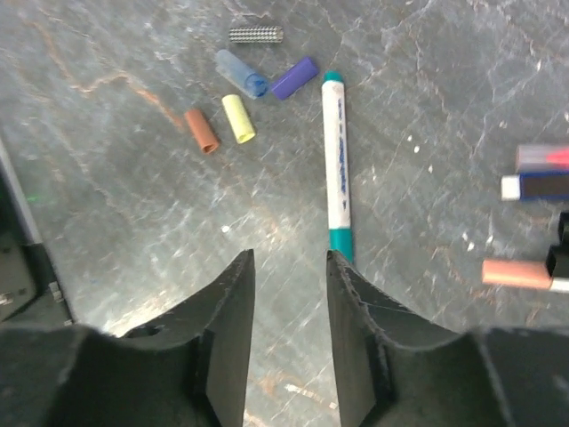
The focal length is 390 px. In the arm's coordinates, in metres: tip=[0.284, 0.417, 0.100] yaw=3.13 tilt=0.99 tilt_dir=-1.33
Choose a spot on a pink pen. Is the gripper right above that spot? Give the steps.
Pink pen: at (539, 157)
Spot straight below the gripper: (343, 250)
Offset right in the picture ≈ 0.101 m
Offset up in the picture ≈ 0.046 m
Picture right, in the arm's axes = (cos(yaw), sin(yaw)) = (cos(3.13), sin(3.13)) = (-1.000, 0.012)
Picture up, in the arm's axes = (-sin(yaw), cos(yaw)) = (-0.012, -1.000)
Move = offset right * picture right + offset up * picture up = 0.101 * (-1.000, 0.012) + 0.046 * (-0.012, -1.000) = (-0.102, -0.045) m
New position = tip + move = (0.284, 0.417) + (-0.102, -0.045) = (0.182, 0.372) m
Distance to move = sqrt((-0.102)^2 + (-0.045)^2) = 0.111 m
Lined up (within 0.02 m)? 0.111 >= 0.02, so no
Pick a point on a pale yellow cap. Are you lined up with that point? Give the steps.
Pale yellow cap: at (237, 117)
Spot straight below the gripper: (343, 250)
Offset right in the picture ≈ -0.068 m
Offset up in the picture ≈ 0.085 m
Picture right, in the arm's axes = (cos(yaw), sin(yaw)) = (cos(3.13), sin(3.13)) = (-1.000, 0.012)
Picture up, in the arm's axes = (-sin(yaw), cos(yaw)) = (-0.012, -1.000)
Move = offset right * picture right + offset up * picture up = -0.068 * (-1.000, 0.012) + 0.085 * (-0.012, -1.000) = (0.067, -0.086) m
New position = tip + move = (0.284, 0.417) + (0.067, -0.086) = (0.351, 0.331) m
Distance to move = sqrt(0.067^2 + (-0.086)^2) = 0.109 m
Lined up (within 0.02 m)? 0.109 >= 0.02, so no
